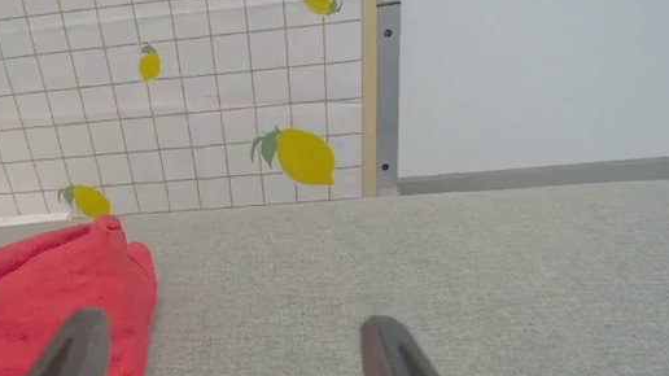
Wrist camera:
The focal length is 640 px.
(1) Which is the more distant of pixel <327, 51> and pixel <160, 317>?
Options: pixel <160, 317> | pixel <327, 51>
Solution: pixel <327, 51>
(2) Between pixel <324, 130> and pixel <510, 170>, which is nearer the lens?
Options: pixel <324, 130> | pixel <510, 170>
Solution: pixel <324, 130>
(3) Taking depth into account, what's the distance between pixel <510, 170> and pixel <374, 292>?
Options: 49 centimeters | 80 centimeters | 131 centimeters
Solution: 80 centimeters
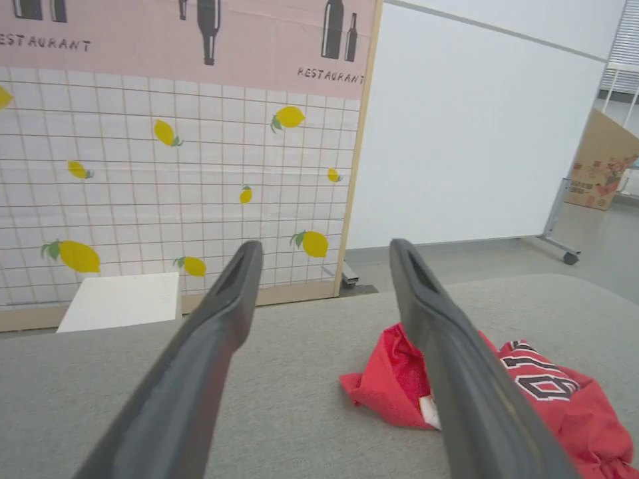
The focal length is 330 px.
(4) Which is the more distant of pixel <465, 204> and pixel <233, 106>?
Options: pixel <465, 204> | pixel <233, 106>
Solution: pixel <465, 204>
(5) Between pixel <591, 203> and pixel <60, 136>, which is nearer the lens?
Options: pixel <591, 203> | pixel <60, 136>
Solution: pixel <60, 136>
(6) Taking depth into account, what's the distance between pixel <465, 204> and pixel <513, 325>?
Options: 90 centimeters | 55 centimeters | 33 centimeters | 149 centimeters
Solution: 90 centimeters
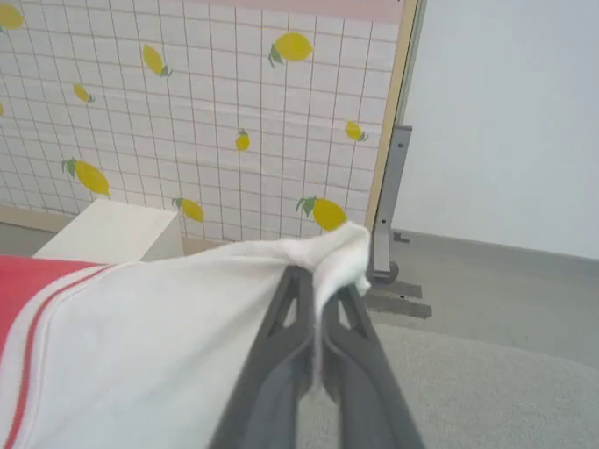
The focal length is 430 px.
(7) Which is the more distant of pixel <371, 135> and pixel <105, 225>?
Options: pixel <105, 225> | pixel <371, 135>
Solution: pixel <105, 225>
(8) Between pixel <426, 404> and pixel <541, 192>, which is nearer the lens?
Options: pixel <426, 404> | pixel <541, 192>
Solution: pixel <426, 404>
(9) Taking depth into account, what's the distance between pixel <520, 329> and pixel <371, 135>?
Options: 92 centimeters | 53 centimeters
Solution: 53 centimeters
